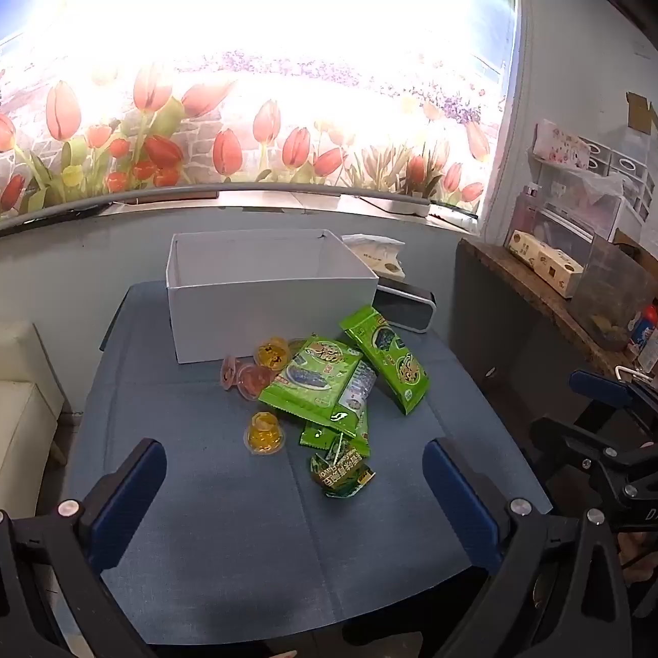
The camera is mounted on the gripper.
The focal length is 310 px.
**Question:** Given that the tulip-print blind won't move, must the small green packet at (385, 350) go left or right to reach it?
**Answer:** left

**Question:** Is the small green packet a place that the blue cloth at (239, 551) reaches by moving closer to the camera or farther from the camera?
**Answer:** farther

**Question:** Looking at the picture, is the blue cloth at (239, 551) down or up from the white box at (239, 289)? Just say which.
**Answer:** down

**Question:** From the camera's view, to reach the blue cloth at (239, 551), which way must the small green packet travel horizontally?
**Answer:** left

